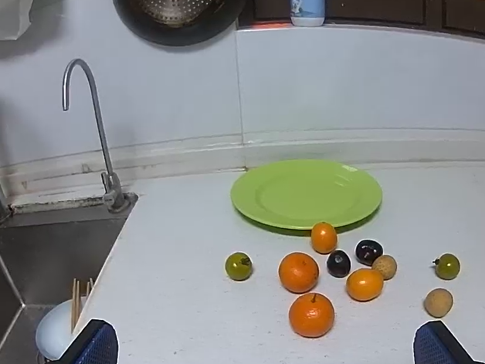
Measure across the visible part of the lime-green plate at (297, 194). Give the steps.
Actual span ~ 21.5 cm
Opposite edges: (230, 194), (382, 194)
Span in the image = 382 - 230 = 152 px
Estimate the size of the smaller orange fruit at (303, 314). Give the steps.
Actual span ~ 3.8 cm
Opposite edges: (288, 314), (333, 314)
Span in the image = 333 - 288 = 45 px
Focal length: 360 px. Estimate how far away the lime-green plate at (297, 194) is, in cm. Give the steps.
Depth = focal length * actual span / span in the image = 360 * 21.5 / 152 = 50.9 cm
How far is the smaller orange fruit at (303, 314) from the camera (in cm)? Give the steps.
Depth = focal length * actual span / span in the image = 360 * 3.8 / 45 = 30.4 cm
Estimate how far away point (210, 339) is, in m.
0.308
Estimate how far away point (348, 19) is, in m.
0.574
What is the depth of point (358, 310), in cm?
32.8
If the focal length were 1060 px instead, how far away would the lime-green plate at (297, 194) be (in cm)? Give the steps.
Depth = focal length * actual span / span in the image = 1060 * 21.5 / 152 = 149.9 cm
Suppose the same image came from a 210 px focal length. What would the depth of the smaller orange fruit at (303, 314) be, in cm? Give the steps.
Depth = focal length * actual span / span in the image = 210 * 3.8 / 45 = 17.7 cm
